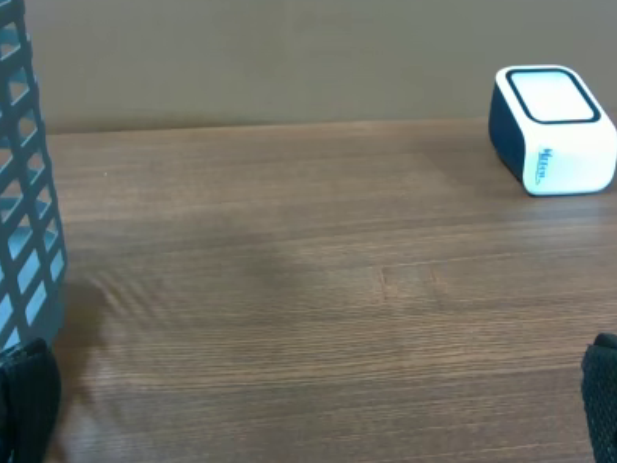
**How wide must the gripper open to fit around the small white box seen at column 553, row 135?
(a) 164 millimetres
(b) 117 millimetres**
b

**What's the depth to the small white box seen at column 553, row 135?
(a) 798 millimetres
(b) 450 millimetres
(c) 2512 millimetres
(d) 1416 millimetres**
b

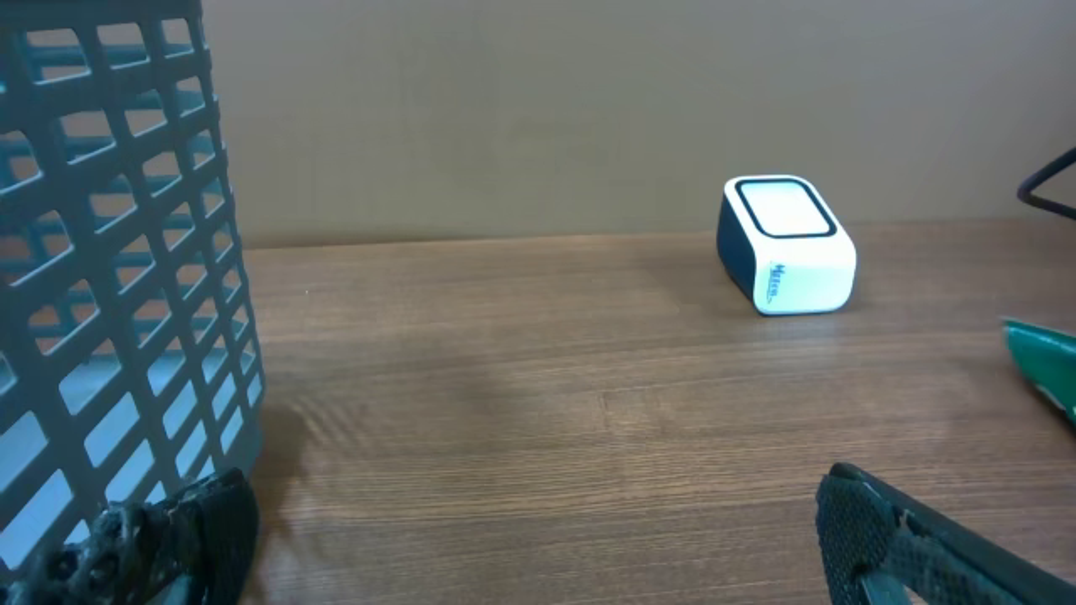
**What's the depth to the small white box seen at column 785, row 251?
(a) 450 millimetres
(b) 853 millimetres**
a

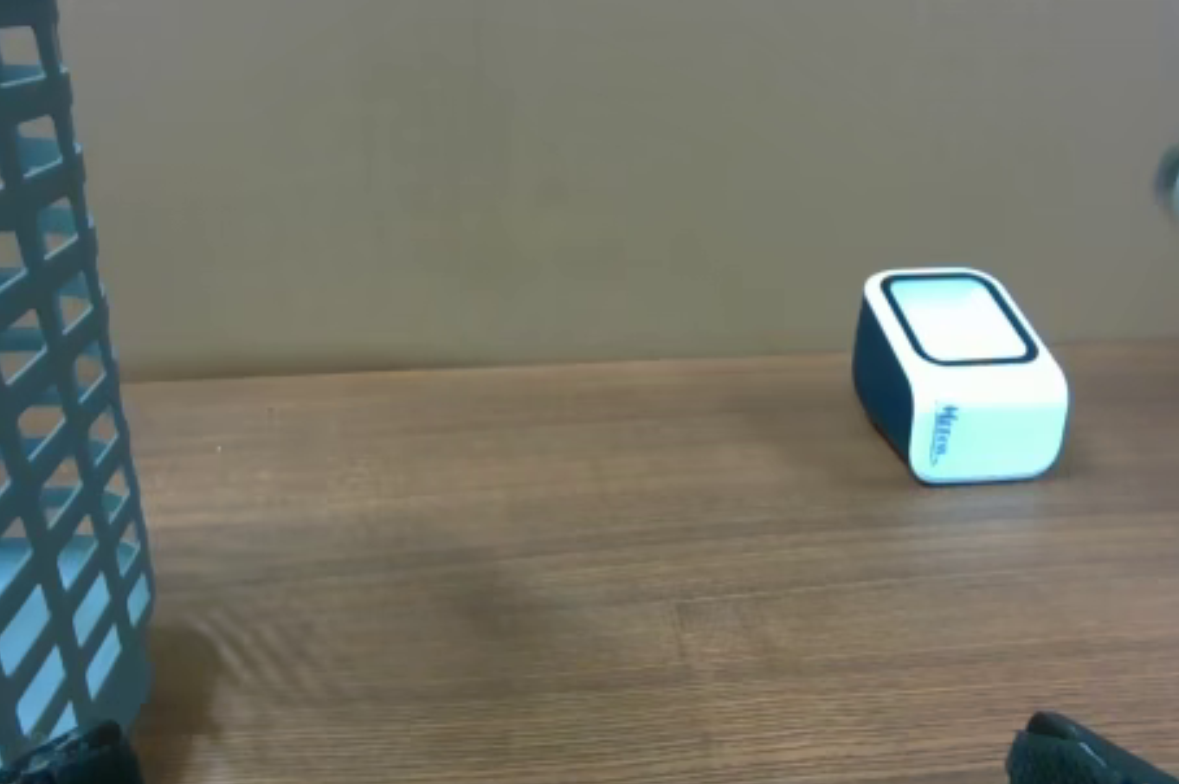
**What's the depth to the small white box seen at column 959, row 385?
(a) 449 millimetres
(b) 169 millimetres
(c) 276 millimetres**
a

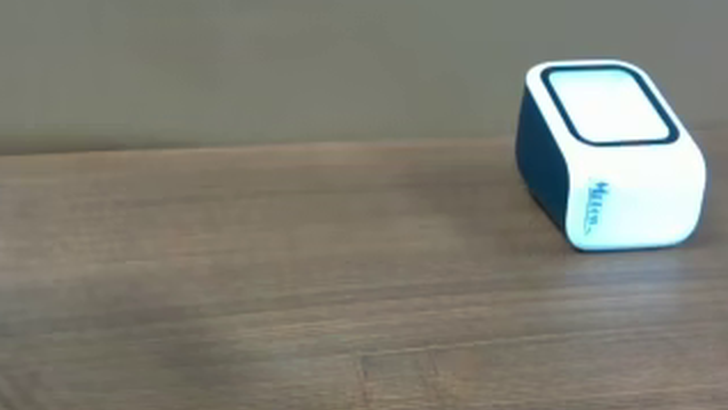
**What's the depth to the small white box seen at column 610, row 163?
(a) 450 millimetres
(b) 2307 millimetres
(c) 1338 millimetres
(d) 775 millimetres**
a

